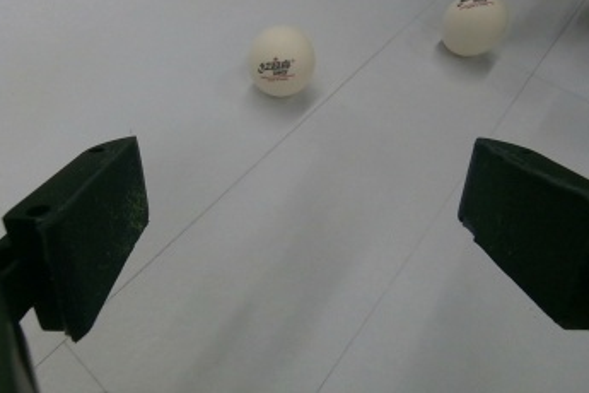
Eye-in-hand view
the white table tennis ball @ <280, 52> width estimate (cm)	3.7
